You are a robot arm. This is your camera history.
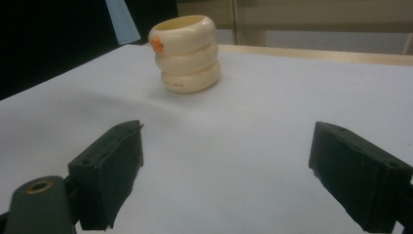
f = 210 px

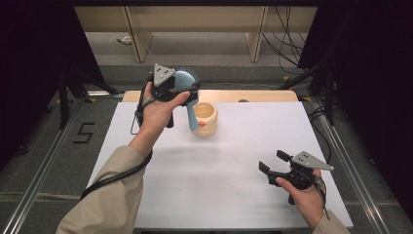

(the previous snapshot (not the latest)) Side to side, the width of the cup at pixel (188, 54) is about 98 millimetres.
